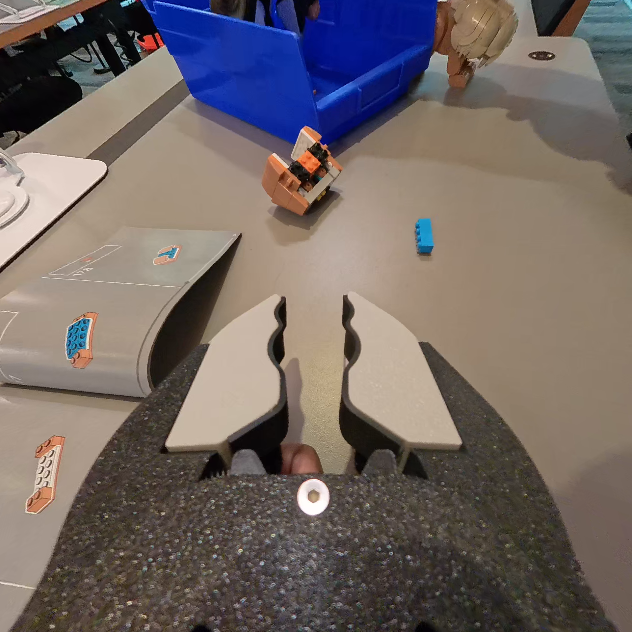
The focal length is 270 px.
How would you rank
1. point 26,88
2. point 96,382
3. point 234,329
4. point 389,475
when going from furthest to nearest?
point 26,88
point 96,382
point 234,329
point 389,475

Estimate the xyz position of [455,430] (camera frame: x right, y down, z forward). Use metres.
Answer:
(0.034, 0.028, 0.065)

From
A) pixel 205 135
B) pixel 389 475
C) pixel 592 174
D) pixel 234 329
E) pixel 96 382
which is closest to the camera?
pixel 389 475

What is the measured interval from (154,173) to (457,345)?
1.223 ft

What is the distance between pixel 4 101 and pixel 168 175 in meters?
2.017

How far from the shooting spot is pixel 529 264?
8.26 inches

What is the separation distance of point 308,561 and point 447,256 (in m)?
0.227

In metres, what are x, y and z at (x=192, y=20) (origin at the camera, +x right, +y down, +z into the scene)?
(-0.134, -0.320, 0.287)

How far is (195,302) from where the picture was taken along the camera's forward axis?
21.7 cm

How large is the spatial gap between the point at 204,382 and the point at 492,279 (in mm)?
218

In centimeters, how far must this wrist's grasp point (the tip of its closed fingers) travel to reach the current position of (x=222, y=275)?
12.1

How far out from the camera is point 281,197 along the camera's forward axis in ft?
0.788

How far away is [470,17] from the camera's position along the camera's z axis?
30.3 centimetres

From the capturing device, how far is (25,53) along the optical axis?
1183 millimetres

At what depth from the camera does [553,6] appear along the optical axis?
61.6 centimetres

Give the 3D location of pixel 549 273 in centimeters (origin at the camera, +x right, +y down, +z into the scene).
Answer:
(18.0, -3.3, 20.4)

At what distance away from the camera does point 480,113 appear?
327 millimetres

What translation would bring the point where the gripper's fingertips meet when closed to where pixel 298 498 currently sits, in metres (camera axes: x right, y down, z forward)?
(-0.003, 0.044, -0.094)

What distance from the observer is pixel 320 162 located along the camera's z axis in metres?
0.238

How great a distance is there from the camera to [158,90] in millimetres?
439

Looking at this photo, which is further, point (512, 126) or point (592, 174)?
point (512, 126)

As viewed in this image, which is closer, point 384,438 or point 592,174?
point 384,438

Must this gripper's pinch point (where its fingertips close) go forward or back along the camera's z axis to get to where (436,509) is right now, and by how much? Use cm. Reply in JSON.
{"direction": "back", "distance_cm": 9.6}

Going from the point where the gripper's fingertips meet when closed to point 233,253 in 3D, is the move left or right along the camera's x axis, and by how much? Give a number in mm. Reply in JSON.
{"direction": "left", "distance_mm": 75}

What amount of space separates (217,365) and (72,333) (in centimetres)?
13.7

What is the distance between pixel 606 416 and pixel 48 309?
345 millimetres

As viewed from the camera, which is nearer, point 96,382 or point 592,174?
point 96,382
